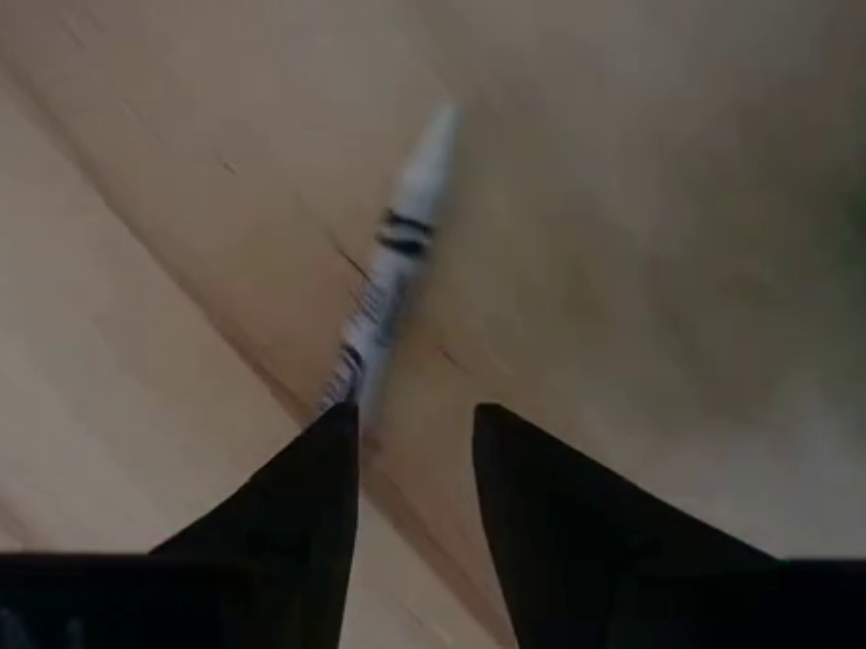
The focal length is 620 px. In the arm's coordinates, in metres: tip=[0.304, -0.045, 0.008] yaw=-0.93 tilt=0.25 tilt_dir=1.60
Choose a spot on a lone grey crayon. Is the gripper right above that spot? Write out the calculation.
Lone grey crayon: at (391, 265)
Spot straight below the gripper: (432, 409)
Error right in the picture ~ -0.007 m
Error up in the picture ~ 0.029 m
Picture right, in the arm's axes = (cos(yaw), sin(yaw)) = (cos(-0.93), sin(-0.93)) = (0.598, -0.802)
Picture up, in the arm's axes = (-sin(yaw), cos(yaw)) = (0.802, 0.598)
Move = error right * picture right + error up * picture up = -0.007 * (0.598, -0.802) + 0.029 * (0.802, 0.598) = (0.019, 0.023) m
Target = tip + move = (0.304, -0.045) + (0.019, 0.023) = (0.323, -0.022) m
Distance to move = sqrt(0.019**2 + 0.023**2) = 0.030 m
Lined up (within 0.02 m)? 0.030 >= 0.02, so no
